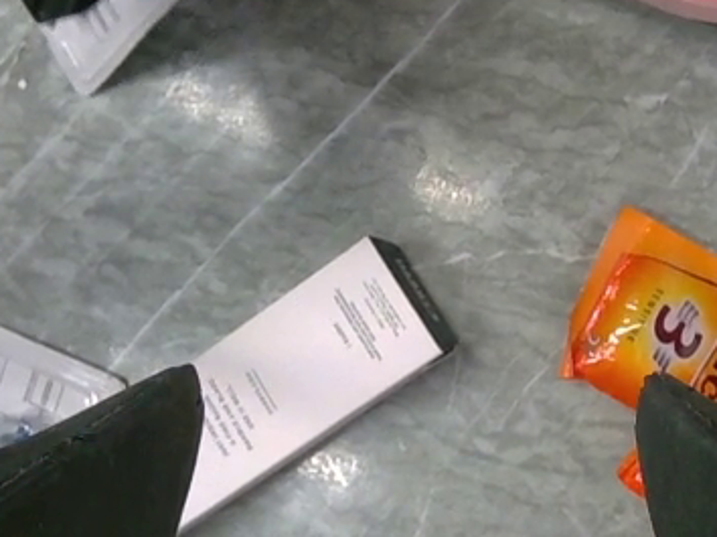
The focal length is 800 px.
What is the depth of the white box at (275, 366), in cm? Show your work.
Actual span ≈ 5.7 cm
Endpoints: (245, 323), (323, 437)
Apparent span = √((323 − 245)² + (437 − 323)²) = 138 px
Distance from the camera = focal length × actual span ÷ apparent span = 800 × 5.7 ÷ 138 = 33.0 cm
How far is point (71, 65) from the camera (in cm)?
37.8
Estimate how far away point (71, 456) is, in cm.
10.0
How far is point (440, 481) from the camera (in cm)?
34.2
